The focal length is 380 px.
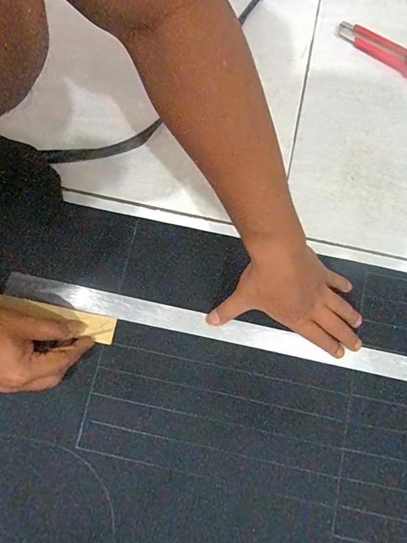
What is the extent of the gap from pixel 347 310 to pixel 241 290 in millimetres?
130

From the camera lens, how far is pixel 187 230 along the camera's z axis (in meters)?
0.470

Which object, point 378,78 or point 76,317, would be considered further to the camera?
point 378,78

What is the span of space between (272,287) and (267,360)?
0.369 ft

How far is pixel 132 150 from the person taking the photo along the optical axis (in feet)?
1.573

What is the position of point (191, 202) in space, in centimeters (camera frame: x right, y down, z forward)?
(-1.6, -8.7, 47.3)

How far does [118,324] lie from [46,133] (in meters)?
0.261

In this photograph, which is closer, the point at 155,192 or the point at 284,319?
the point at 284,319

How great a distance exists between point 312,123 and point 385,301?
0.254 m

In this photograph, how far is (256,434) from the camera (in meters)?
0.436

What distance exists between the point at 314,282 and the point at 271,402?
151 millimetres

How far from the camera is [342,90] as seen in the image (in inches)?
19.75

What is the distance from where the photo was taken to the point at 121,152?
0.478 meters

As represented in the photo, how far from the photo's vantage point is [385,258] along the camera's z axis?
458 millimetres

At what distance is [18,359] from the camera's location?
1.195 feet

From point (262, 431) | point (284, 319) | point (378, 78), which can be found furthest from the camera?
point (378, 78)

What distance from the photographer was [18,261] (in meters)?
0.452

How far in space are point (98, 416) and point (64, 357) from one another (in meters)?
0.090

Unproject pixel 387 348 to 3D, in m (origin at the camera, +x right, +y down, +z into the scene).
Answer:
(0.216, 0.090, 0.439)

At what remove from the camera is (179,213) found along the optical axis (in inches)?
18.52

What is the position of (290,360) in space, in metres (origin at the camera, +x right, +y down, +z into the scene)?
(0.100, 0.103, 0.437)

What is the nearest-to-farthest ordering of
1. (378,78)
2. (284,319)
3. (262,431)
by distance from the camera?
(284,319) < (262,431) < (378,78)

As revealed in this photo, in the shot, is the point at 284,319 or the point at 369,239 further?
the point at 369,239
